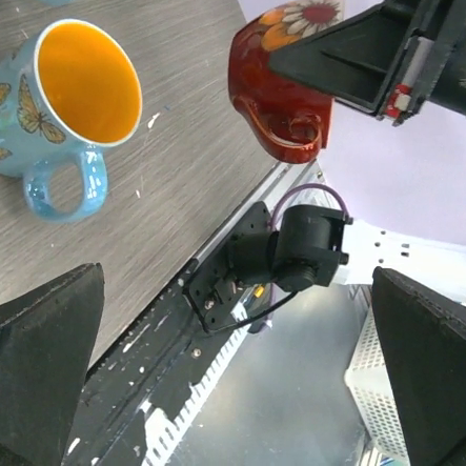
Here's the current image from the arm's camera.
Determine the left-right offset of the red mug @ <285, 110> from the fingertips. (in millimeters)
32 mm right
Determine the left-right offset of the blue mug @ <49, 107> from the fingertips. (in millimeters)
114 mm left
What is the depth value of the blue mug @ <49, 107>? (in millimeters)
about 272 mm
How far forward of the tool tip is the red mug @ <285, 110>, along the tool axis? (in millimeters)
about 181 mm
